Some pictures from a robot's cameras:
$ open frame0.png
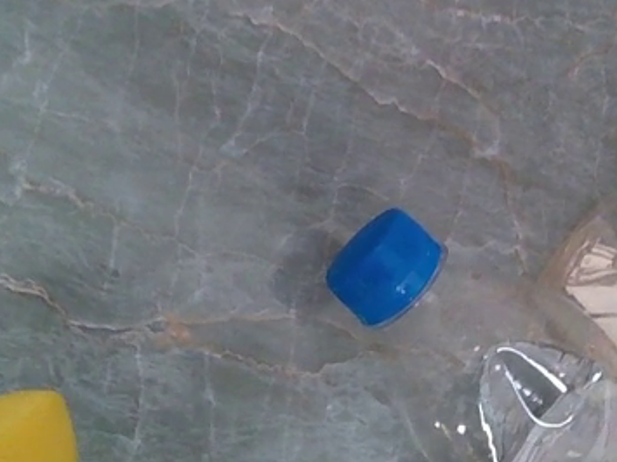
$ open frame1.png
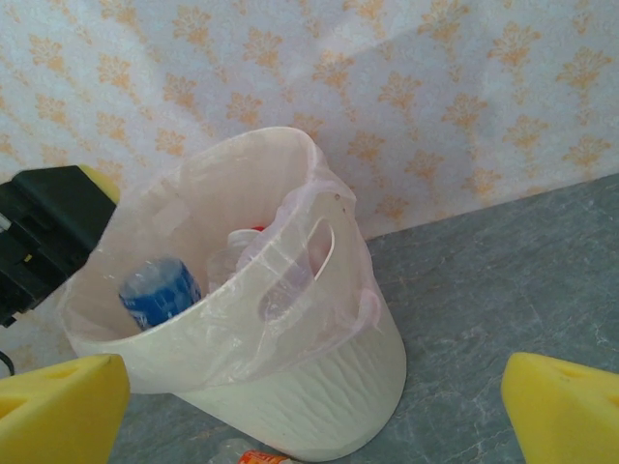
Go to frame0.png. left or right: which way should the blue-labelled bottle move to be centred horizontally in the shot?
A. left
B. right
A
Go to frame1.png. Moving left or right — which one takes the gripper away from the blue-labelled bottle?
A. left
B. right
B
